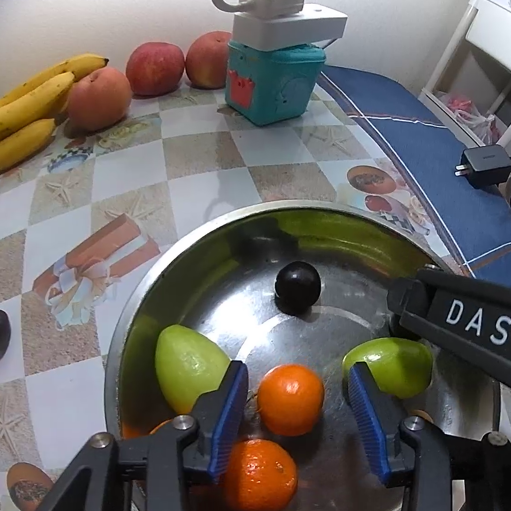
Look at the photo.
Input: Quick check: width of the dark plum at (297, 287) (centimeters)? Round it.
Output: 3 centimeters.
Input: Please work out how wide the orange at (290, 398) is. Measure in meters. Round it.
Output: 0.03 meters.
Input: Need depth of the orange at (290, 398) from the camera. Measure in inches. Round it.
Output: 5 inches.
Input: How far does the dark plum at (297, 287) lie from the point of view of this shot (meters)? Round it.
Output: 0.17 meters.
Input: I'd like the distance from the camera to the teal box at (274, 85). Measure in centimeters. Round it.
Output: 21 centimeters.
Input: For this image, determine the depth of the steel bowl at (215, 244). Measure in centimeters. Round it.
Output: 16 centimeters.
